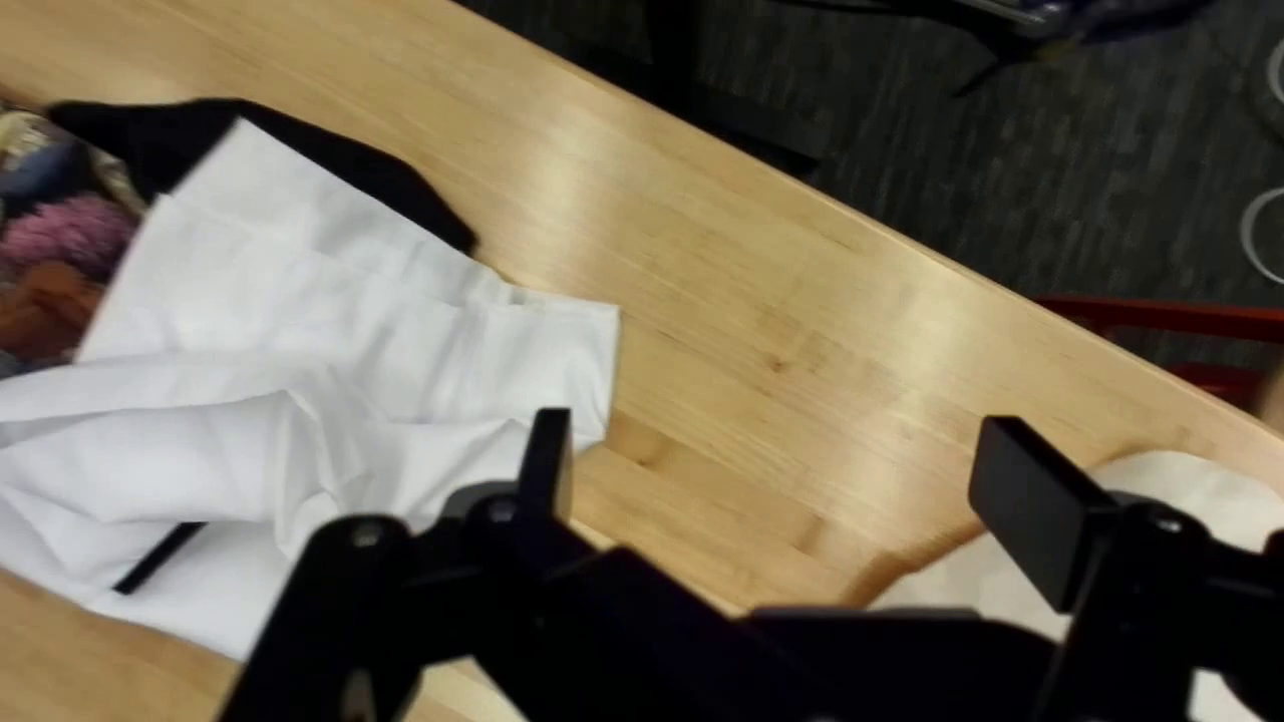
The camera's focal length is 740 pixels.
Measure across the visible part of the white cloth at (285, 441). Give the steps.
True size ≈ 30.9 cm
Endpoints: (187, 637), (399, 216)
Size in pixels = √((399 - 187)² + (637 - 216)²) = 471 px
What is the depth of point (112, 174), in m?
0.421
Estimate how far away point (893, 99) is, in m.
1.336
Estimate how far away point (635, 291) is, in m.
0.467
